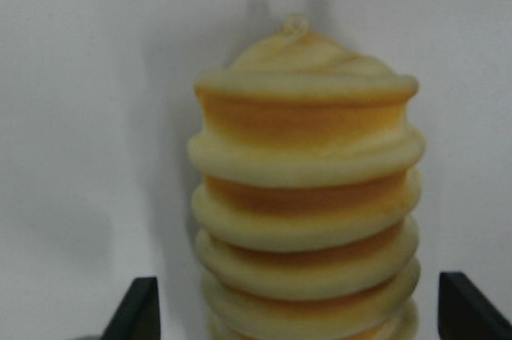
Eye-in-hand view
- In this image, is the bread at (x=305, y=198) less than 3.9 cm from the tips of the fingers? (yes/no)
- No.
